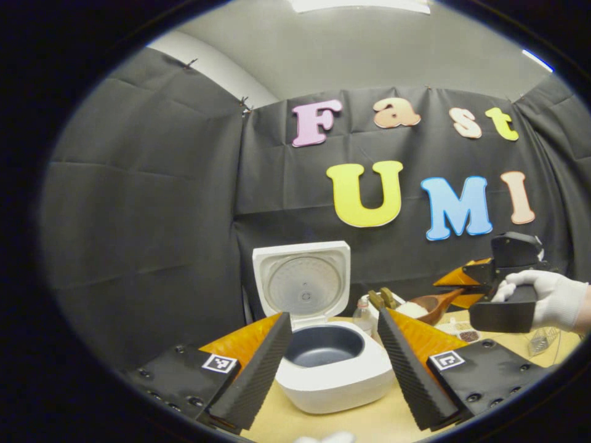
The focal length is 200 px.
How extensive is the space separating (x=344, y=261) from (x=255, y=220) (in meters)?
0.61

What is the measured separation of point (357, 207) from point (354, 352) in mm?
666

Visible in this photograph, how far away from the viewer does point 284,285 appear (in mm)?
487

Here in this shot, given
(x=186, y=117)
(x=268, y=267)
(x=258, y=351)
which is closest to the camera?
(x=258, y=351)

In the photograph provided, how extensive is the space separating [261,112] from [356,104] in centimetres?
61.8

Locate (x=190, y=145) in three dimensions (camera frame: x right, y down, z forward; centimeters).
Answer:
(-53.4, -41.5, 80.1)

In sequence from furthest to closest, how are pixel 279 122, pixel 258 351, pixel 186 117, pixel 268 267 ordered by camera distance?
pixel 279 122 → pixel 186 117 → pixel 268 267 → pixel 258 351

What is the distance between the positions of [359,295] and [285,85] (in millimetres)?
2658

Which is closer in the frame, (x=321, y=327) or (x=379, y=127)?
(x=321, y=327)

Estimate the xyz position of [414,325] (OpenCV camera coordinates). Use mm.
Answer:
(74, 79, 94)

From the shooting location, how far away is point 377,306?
53.8cm

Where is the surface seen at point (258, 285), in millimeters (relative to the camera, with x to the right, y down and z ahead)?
(-96, 179, 462)

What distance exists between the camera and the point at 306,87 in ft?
6.45

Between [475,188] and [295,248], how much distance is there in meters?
0.90

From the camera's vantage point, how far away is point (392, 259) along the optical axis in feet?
2.54

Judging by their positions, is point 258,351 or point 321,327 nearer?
point 258,351

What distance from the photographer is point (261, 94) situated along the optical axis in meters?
1.86

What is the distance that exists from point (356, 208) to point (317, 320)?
56.1 cm

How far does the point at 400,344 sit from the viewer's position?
7.7 cm

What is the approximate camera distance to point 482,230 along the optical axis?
1.970 feet

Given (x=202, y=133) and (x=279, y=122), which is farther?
(x=279, y=122)

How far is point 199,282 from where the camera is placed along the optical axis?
0.76 meters

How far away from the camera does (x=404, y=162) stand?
0.79 m
